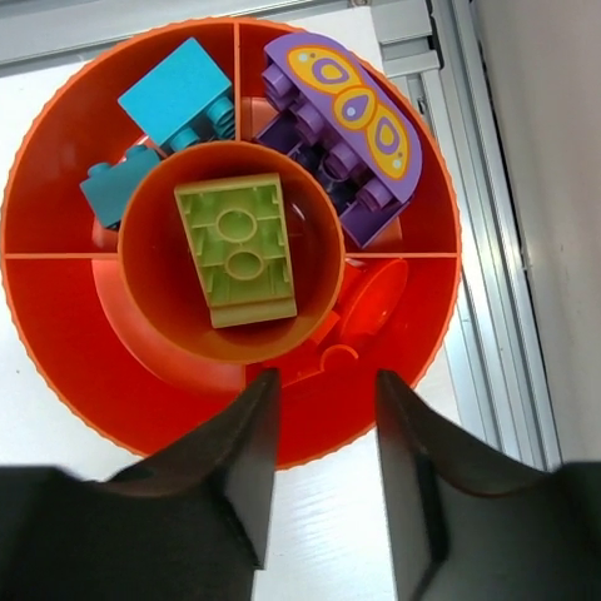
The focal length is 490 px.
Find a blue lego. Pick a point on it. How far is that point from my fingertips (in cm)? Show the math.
Where the fingertips would meet: at (326, 378), depth ~ 14.9 cm
Blue lego: at (180, 103), depth ~ 15.7 cm
Ahead = object depth - fingertip depth = 15.7 - 14.9 = 0.8 cm
Right of the fingertips ~ -4.7 cm
Down from the fingertips ~ -8.7 cm
Straight-line distance = sqrt(ahead**2 + right**2 + down**2) = sqrt(0.8**2 + (-4.7)**2 + (-8.7)**2) = 9.9 cm
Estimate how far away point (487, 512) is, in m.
0.046
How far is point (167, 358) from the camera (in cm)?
21.9
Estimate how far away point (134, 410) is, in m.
0.185
